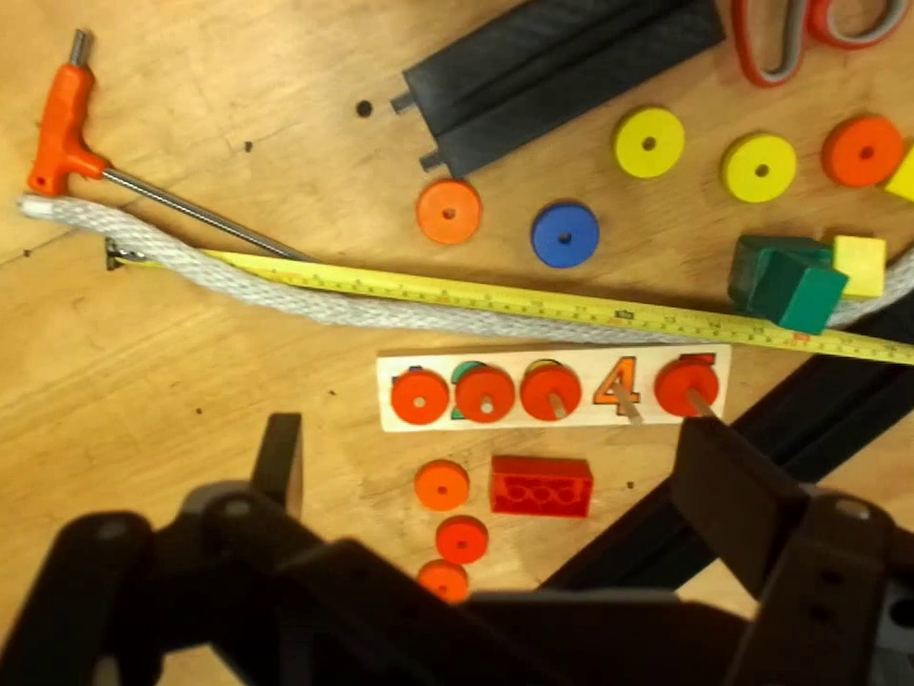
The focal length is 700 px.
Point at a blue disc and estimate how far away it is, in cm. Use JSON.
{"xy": [567, 225], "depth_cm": 40.1}
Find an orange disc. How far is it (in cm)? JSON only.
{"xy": [448, 201], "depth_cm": 40.1}
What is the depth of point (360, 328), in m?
0.447
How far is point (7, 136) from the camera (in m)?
0.413
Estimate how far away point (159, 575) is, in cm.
10.9
